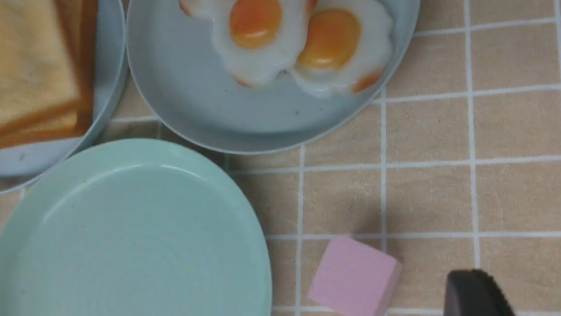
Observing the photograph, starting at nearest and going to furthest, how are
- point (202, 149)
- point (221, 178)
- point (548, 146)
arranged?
point (548, 146) → point (221, 178) → point (202, 149)

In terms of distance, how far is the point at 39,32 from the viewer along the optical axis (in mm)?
385

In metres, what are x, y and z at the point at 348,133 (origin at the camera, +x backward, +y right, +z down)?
(-0.330, 0.040, -0.015)

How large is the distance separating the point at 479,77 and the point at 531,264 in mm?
106

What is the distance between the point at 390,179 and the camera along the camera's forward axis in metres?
0.315

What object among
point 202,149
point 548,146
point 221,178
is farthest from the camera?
point 202,149

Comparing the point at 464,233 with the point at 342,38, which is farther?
the point at 342,38

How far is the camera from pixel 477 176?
300 millimetres

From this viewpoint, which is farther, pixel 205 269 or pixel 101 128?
pixel 101 128

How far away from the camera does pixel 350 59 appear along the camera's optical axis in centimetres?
33.3

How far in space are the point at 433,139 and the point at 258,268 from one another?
12.2 cm

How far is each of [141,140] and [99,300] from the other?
0.331 feet

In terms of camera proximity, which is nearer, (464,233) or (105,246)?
(464,233)

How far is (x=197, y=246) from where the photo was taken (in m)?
0.336

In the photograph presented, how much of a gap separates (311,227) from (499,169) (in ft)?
0.352

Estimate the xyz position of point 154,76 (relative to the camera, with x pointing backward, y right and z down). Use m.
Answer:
(-0.369, -0.081, -0.052)

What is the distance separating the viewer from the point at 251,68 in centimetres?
34.8

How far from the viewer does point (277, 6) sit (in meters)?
0.340

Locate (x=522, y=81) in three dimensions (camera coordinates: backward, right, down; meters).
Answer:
(-0.307, 0.133, -0.042)

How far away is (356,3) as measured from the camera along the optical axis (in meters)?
0.343

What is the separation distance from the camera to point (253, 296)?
31.5cm

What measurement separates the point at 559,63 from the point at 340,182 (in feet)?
0.445

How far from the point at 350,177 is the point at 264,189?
0.052m
